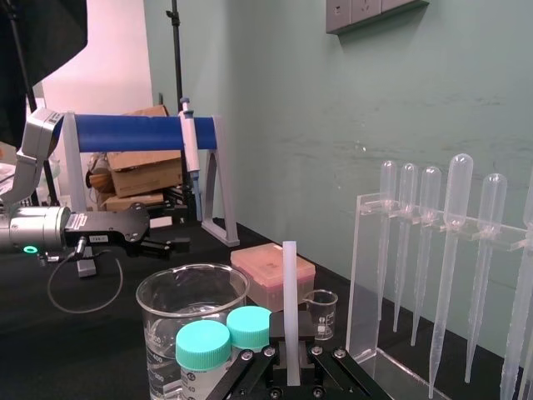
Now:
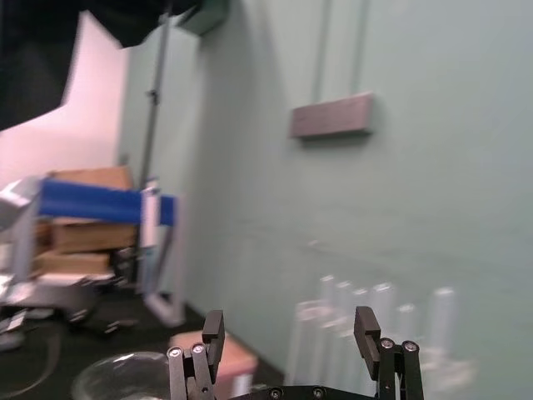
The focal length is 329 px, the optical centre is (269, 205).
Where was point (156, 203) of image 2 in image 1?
[193, 125]
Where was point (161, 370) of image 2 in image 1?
[217, 278]
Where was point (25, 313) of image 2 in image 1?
[85, 238]
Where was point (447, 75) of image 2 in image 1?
out of view
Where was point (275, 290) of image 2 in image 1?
[328, 205]
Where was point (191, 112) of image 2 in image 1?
[217, 30]
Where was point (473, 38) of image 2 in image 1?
out of view
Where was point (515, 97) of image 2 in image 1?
out of view
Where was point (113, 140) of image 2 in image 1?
[147, 81]
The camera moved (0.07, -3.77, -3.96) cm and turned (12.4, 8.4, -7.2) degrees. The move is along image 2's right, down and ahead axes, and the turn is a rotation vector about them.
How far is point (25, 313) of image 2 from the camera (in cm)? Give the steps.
Same point in image 1: (85, 238)
Lens distortion: small
Corrected for the turn = (85, 238) rotated by (-12.4, -8.4, 7.2) degrees = (-2, 289)
Parallax in x = -2 - 25 = -27 px
Pixels from centre = -2 - 269 = -271 px
Depth = (focal length · move right - pixels from centre · move ahead) / parallax = (329 · 0.07 - (-271) · (-3.96)) / (-27) = (23.03 - 1073.16) / (-27) = -1050.13 / (-27) = 38.9 cm
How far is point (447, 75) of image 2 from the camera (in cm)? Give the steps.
Same point in image 1: out of view, so can't triangulate
Depth by eye ≈ 66.6 cm
